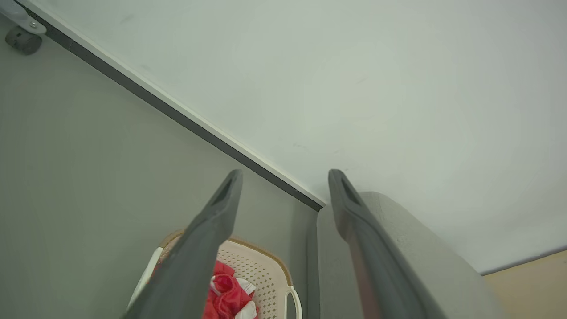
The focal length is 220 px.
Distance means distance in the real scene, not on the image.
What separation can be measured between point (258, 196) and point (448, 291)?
1.991 ft

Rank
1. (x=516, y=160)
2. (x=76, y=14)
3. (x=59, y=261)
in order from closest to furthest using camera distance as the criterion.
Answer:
1. (x=59, y=261)
2. (x=76, y=14)
3. (x=516, y=160)

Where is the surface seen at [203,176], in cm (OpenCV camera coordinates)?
(-24.1, 5.2, 65.1)

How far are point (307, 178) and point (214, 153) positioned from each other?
0.347 meters

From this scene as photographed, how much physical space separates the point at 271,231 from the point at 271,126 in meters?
0.347

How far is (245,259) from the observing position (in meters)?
0.481

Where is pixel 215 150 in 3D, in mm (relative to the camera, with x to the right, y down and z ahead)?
(-229, -31, 735)

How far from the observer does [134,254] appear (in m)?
0.426

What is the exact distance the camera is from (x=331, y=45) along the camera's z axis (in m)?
0.531

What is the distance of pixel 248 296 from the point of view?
0.490 meters

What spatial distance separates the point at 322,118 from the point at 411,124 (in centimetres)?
27.4

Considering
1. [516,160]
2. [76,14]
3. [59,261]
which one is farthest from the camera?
[516,160]

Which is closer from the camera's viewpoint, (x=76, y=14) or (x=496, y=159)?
(x=76, y=14)

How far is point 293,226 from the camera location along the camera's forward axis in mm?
790

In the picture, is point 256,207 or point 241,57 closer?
point 241,57

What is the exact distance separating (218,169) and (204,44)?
1.177 feet

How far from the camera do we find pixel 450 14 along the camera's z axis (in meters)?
0.475

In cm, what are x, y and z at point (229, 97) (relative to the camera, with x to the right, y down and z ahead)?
(-15.4, -17.8, 62.6)

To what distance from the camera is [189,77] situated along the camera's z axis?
1.949ft

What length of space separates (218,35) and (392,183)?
2.458 ft

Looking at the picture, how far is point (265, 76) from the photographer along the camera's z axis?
58.6 centimetres

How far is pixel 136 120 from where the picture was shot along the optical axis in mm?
593

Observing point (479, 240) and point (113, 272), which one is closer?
point (113, 272)
